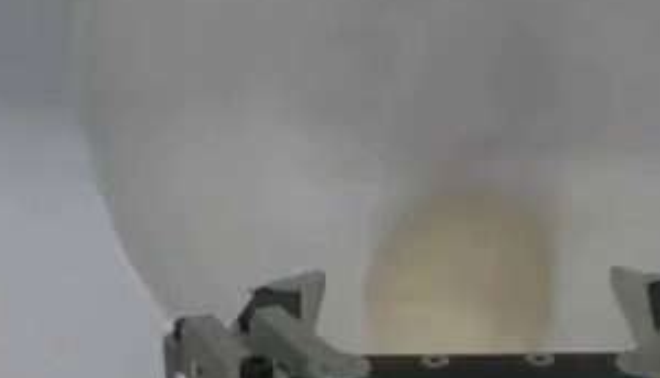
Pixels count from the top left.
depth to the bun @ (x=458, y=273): 0.312 m
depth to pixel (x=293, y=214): 0.306 m
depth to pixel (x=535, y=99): 0.300 m
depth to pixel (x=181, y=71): 0.294 m
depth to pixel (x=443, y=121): 0.301 m
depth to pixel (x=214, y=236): 0.306 m
